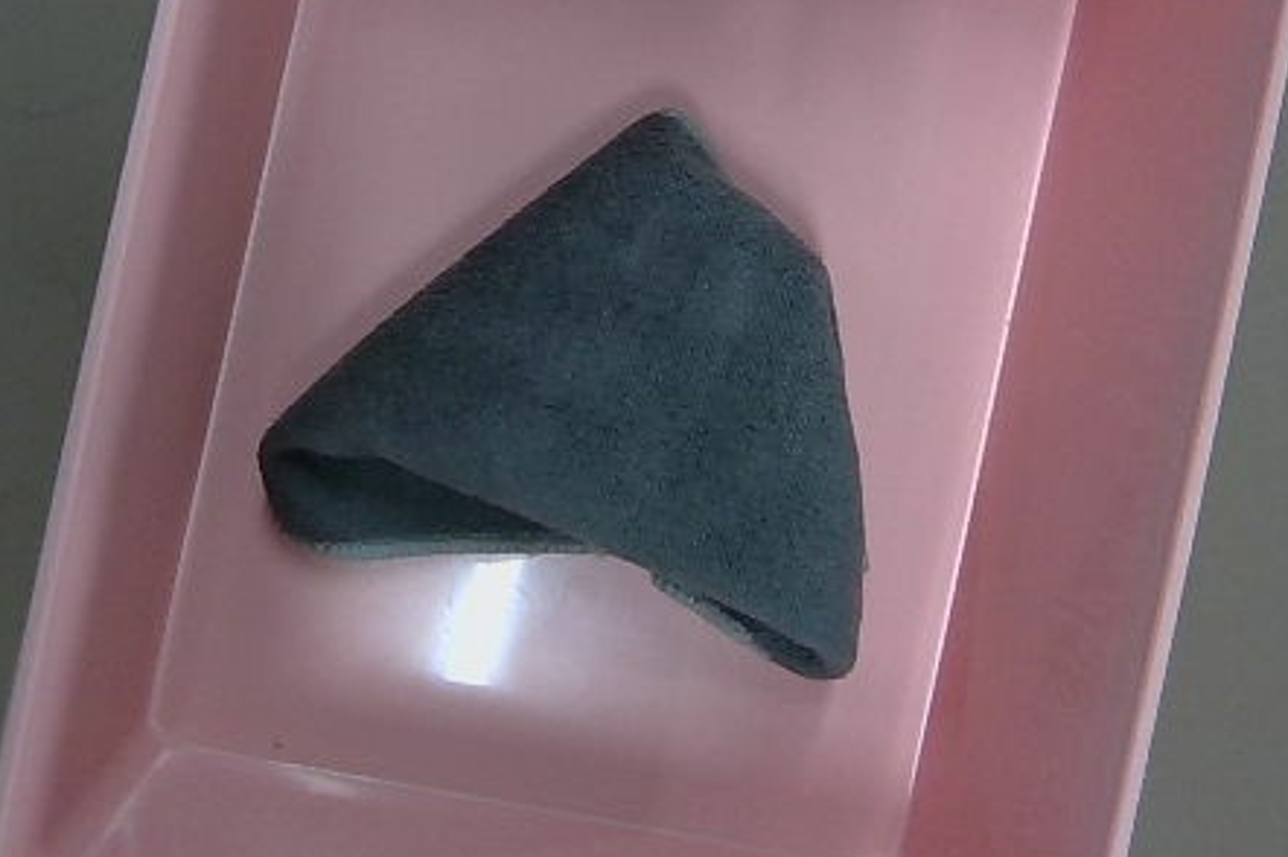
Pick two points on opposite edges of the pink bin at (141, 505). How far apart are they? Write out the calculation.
Physical size ≈ 24.6 cm
Edge pixels: (119, 200), (1212, 426)
Apparent size = √((1212 − 119)² + (426 − 200)²) = 1116 px
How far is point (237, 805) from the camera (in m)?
0.368
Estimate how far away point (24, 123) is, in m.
0.385
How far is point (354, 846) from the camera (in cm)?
36.3
